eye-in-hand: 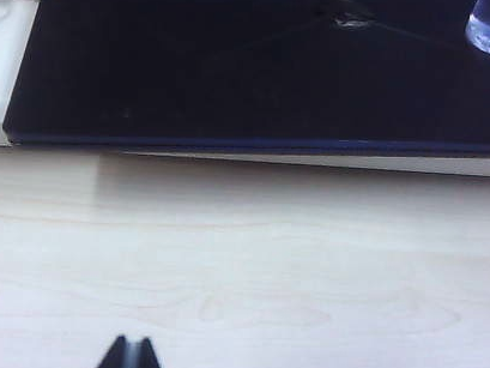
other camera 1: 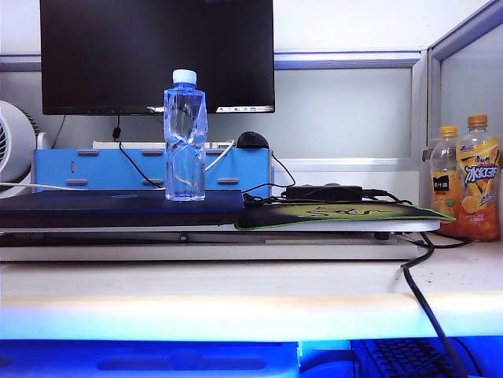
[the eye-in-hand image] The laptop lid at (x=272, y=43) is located 0.220 metres from the end effector's fingertips.
